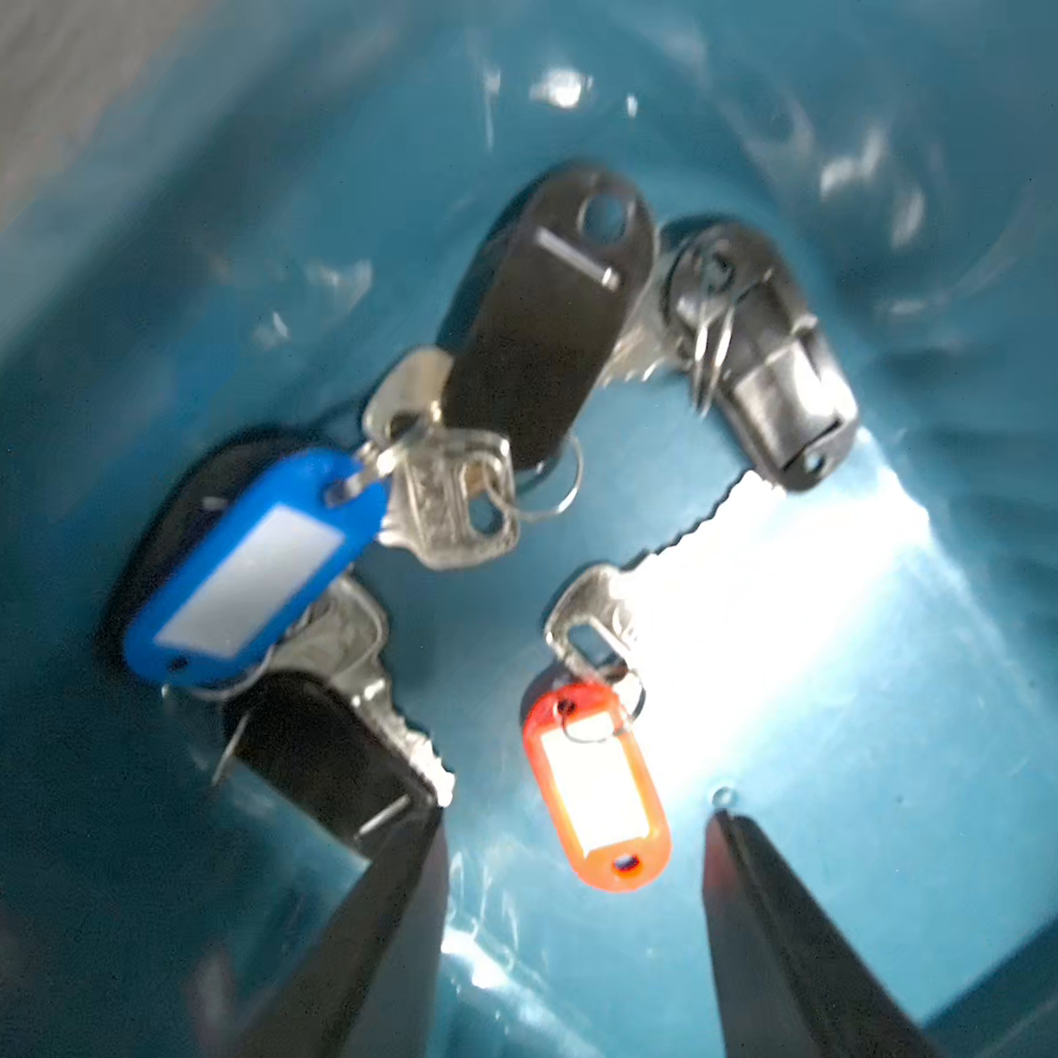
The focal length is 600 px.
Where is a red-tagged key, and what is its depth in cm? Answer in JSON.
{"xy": [598, 790], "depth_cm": 12.0}
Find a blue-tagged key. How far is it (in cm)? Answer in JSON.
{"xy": [258, 566], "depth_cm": 9.4}
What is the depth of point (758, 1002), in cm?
7.4
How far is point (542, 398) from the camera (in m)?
0.099
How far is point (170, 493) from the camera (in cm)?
9.2
